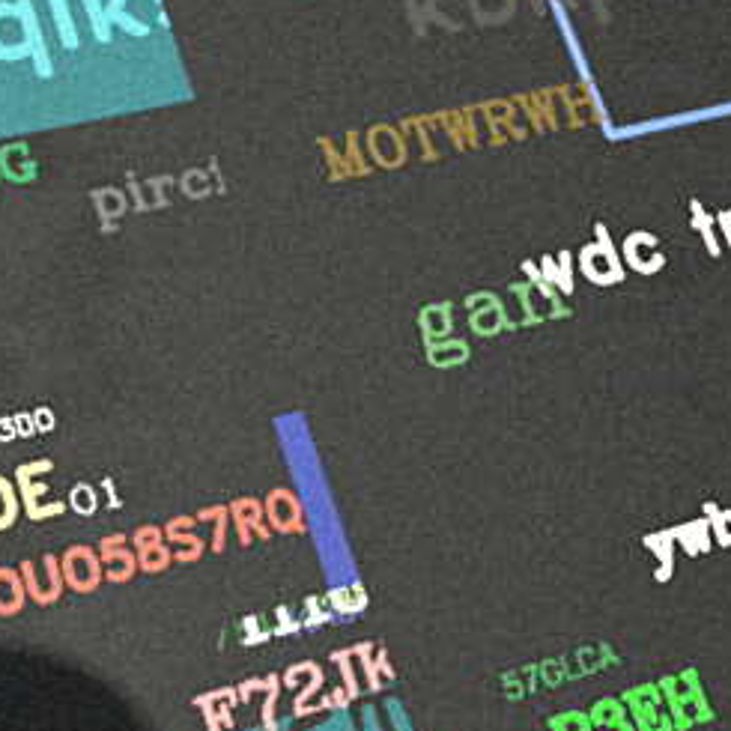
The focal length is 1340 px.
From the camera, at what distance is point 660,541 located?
1.056 feet

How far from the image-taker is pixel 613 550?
31.7 cm

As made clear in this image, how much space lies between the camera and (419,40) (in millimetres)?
345

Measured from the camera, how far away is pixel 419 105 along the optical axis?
0.339 m
